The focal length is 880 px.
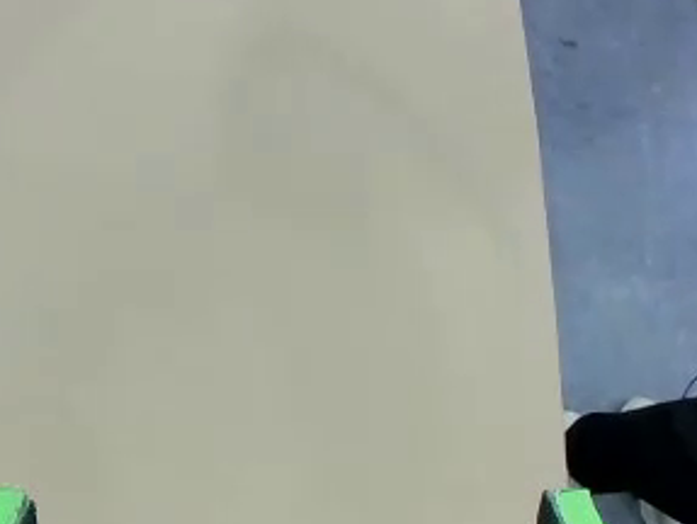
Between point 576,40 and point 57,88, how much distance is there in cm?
161.3

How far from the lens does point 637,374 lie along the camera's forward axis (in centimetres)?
175.5

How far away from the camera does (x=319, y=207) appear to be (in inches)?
24.28

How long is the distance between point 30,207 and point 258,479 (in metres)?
0.232

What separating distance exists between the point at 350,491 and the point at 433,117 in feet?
0.949

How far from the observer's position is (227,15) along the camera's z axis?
0.636m

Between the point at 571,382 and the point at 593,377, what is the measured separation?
56mm

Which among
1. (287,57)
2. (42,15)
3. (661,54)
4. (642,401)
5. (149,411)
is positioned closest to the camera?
(149,411)

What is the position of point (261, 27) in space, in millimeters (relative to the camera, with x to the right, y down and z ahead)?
(-63, -176, 642)

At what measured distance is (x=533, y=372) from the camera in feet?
2.102

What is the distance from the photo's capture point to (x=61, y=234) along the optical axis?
21.69 inches

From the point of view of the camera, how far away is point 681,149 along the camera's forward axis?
197.7cm

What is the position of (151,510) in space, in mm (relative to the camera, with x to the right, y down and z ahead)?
(-121, 155, 521)

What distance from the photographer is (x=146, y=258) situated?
0.566 m

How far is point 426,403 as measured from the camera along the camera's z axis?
0.603 metres

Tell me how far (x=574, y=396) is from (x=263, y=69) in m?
1.242

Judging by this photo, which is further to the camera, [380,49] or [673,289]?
[673,289]

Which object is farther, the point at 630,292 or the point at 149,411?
the point at 630,292

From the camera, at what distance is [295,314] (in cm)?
58.8

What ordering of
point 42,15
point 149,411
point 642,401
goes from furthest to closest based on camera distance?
point 642,401, point 42,15, point 149,411

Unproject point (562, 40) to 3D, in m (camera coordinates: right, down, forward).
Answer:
(0.497, -0.509, 1.944)

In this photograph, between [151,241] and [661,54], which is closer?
[151,241]

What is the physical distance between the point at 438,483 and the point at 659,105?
1.645 metres
